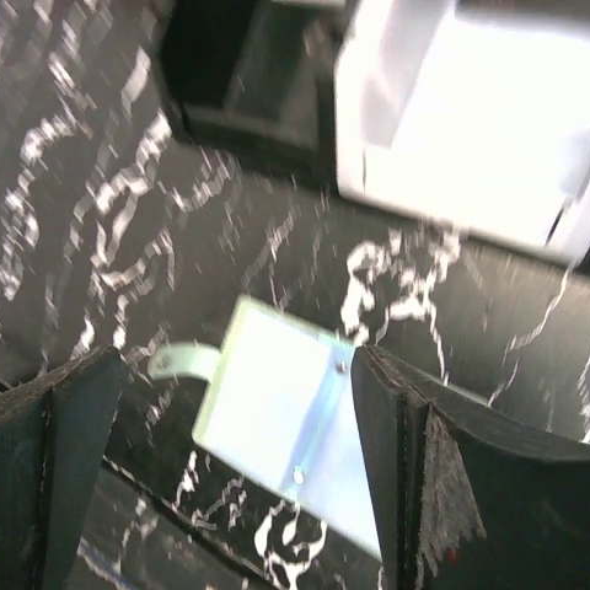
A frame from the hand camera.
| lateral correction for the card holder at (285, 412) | Right. |
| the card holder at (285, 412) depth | 296 mm. |
